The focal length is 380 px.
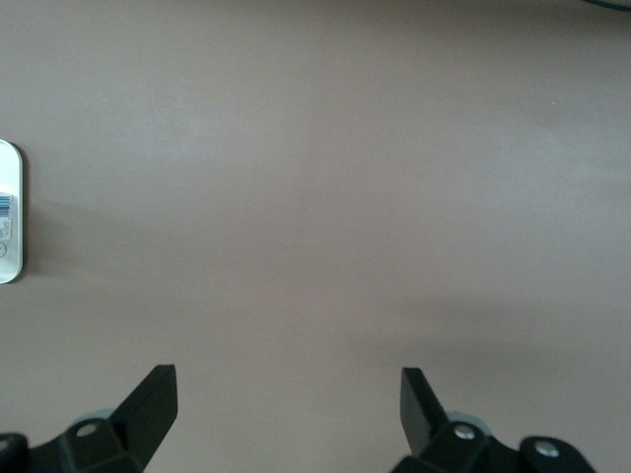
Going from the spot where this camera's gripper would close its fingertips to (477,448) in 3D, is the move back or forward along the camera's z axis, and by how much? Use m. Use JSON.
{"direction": "back", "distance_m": 0.066}

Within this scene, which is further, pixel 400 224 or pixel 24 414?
pixel 24 414

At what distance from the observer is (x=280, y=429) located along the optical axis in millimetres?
620

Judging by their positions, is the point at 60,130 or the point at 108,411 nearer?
the point at 60,130

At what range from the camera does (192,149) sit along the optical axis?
0.57 meters

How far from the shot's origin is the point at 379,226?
583mm

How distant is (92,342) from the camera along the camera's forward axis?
1.990 ft

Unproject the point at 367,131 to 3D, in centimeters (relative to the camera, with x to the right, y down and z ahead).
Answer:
(7.3, -15.9, 56.8)

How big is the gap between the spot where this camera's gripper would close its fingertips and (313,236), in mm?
426

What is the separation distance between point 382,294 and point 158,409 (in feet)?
1.60

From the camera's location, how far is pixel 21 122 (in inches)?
22.49

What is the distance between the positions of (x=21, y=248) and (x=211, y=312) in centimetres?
31.0

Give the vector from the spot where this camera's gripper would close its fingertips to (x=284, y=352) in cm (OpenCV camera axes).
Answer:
(-4.3, 12.2, 44.2)

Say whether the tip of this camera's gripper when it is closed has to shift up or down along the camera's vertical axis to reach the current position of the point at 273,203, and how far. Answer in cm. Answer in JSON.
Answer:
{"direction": "up", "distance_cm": 11.2}

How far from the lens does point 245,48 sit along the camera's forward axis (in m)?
0.56

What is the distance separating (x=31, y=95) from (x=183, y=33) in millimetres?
249

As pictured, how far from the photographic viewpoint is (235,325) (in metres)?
0.60

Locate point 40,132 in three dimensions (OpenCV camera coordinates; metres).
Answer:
(-0.420, -0.160, 0.572)

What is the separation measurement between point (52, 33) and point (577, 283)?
878mm

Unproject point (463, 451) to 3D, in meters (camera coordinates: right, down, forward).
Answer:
(0.037, 0.055, 0.097)

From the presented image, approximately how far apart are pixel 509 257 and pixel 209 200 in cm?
46.9

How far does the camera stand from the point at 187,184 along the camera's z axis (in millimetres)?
579

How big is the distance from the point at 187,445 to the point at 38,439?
0.25 m

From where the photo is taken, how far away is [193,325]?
0.60 m
